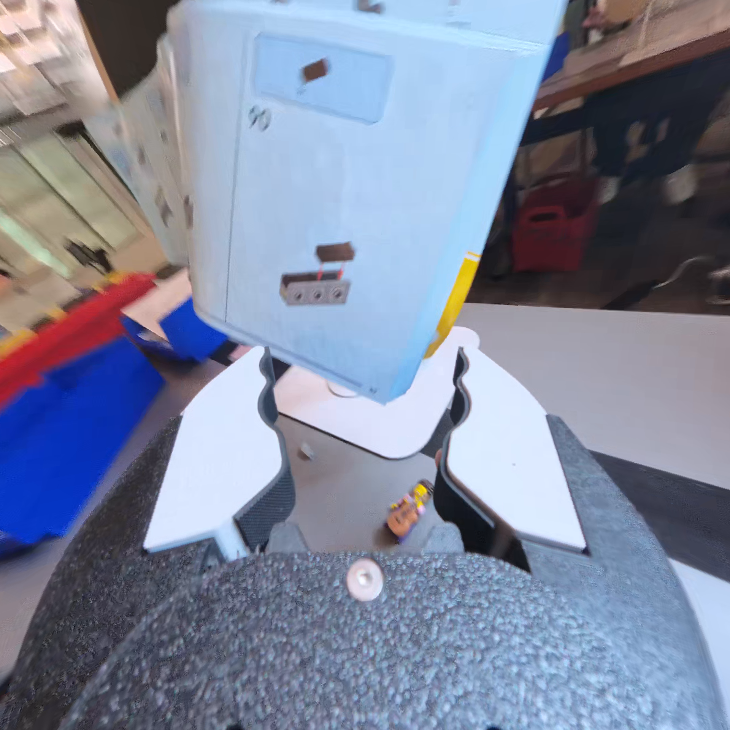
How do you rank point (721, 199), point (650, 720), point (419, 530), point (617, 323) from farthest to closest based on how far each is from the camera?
point (721, 199), point (617, 323), point (419, 530), point (650, 720)

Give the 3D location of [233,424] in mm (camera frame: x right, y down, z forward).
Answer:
(-36, 16, 85)

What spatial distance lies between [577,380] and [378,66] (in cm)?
24.2

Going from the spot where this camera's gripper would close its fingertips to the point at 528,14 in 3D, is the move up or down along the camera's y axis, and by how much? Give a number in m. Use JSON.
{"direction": "up", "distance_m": 0.088}

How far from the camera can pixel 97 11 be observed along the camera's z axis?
0.22 metres

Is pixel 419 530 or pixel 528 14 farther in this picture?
pixel 419 530

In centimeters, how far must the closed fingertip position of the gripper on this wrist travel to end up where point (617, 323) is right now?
25.0

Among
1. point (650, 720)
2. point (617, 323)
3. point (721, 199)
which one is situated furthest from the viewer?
point (721, 199)

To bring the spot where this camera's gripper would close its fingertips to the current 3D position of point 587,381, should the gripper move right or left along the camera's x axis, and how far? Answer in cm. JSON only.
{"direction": "right", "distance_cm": 17.2}

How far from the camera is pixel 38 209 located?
14.743 ft

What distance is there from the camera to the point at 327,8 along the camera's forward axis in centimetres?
10.1

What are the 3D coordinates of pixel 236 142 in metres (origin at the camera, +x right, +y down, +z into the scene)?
(-0.054, -0.093, 0.129)

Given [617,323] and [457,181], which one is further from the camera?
[617,323]

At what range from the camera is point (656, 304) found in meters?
1.15

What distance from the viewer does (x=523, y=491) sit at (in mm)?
67

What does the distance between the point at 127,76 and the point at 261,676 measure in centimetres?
35.7

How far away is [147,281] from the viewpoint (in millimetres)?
719

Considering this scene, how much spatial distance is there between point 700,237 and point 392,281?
1.90 meters

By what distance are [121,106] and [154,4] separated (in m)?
0.09

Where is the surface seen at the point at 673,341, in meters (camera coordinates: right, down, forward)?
(0.235, -0.018, 0.233)

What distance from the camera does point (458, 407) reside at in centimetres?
10.1

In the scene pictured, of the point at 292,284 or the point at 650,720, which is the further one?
the point at 292,284

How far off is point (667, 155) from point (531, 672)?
2.05 m

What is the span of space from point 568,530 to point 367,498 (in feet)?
0.65

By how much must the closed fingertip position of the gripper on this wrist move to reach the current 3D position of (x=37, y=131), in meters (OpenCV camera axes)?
(-4.767, -3.396, 4.318)

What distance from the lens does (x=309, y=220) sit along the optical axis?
0.416 ft

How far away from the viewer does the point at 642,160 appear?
145.5 centimetres
